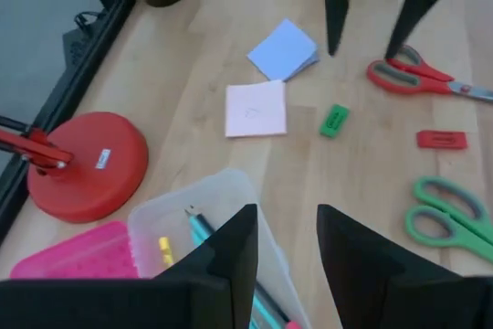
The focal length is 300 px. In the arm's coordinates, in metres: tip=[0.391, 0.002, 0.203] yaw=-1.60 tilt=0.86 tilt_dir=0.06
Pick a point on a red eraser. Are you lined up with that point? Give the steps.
Red eraser: at (442, 140)
Going straight down, the gripper lands at: (296, 287)
Gap right in the image ≈ 0.172 m
Gap up in the image ≈ 0.148 m
Image right, in the arm's axes = (cos(yaw), sin(yaw)) = (cos(-1.60), sin(-1.60)) = (-0.029, -1.000)
Image up, in the arm's axes = (-sin(yaw), cos(yaw)) = (1.000, -0.029)
Move = gap right × image right + gap up × image up = 0.172 × (-0.029, -1.000) + 0.148 × (1.000, -0.029) = (0.143, -0.176) m
Goal = tip + move = (0.391, 0.002) + (0.143, -0.176) = (0.534, -0.174) m
Length of the move = √(0.143² + (-0.176)²) = 0.227 m
Lined up (within 0.02 m)? 0.227 ≥ 0.02, so no
